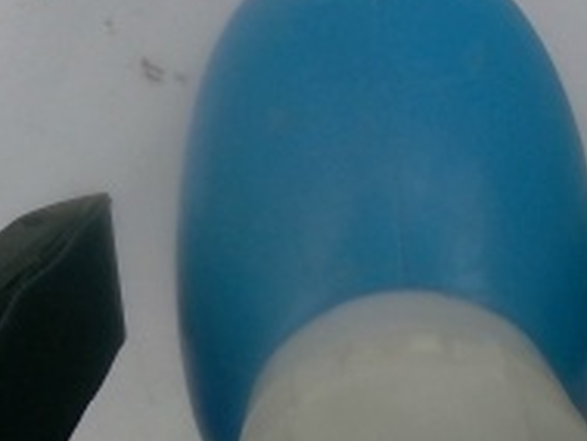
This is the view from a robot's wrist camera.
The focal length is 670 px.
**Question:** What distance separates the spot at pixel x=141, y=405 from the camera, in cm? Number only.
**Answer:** 27.4

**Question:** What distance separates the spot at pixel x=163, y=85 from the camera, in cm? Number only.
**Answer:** 23.2

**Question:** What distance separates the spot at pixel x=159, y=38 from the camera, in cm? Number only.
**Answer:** 22.7

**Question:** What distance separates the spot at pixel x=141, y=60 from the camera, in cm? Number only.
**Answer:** 22.9

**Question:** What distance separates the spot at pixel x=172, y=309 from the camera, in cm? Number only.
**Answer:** 26.0

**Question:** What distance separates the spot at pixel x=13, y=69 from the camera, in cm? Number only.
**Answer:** 23.3

